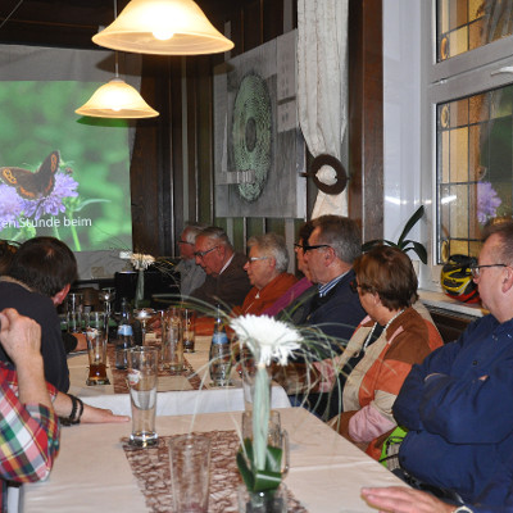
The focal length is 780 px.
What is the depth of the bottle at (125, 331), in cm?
292.8
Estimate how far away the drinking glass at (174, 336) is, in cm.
303.1
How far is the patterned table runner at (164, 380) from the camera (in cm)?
295.1
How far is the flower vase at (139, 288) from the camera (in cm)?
447.7
